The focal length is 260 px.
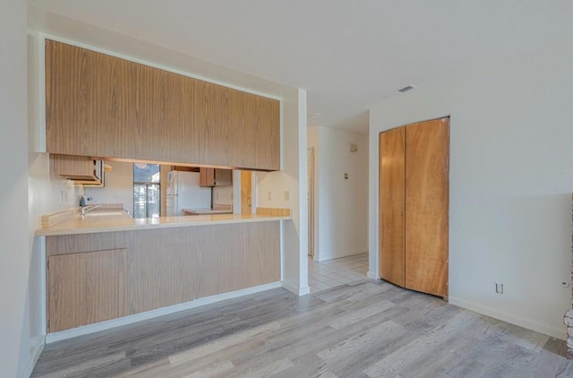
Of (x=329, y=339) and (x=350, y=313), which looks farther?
(x=350, y=313)

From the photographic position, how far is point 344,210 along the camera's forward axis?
5.09 m

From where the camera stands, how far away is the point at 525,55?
2.33 metres

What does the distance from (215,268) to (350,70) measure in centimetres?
255

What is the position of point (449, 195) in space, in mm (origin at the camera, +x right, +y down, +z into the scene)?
(1808, 74, 2859)

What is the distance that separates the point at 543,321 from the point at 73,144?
424 cm

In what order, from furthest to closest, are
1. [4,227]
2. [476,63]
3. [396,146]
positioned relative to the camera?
[396,146] → [476,63] → [4,227]

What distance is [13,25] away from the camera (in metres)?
1.45

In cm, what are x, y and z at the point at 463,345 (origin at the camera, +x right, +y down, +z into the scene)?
(140, 124, 204)

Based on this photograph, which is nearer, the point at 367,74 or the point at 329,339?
the point at 329,339

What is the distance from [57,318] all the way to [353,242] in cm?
449

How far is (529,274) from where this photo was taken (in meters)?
2.29

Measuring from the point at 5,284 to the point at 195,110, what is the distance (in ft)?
6.56

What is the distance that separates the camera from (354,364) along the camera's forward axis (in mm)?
1814

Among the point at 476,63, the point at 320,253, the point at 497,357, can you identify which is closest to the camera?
the point at 497,357

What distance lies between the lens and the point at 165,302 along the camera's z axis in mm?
2570

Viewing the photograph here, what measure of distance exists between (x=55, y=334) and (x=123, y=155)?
156 cm

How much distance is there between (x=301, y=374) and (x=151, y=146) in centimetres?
230

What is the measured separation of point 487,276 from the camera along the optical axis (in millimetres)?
2568

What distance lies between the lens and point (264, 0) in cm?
166

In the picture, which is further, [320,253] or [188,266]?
[320,253]

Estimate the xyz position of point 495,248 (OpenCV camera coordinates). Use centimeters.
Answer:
(204, 58, 252)

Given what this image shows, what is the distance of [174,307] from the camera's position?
263 centimetres
